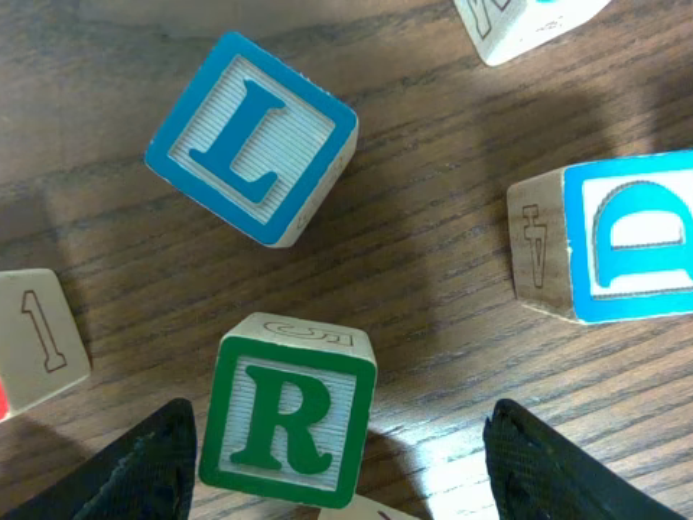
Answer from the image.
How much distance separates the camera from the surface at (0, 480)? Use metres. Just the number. 0.118
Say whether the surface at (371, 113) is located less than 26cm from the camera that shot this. yes
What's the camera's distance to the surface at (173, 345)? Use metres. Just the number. 0.117
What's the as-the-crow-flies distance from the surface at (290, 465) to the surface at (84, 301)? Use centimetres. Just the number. 6.9
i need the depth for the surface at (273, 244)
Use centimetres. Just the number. 8.7
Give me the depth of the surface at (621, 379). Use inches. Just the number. 4.7
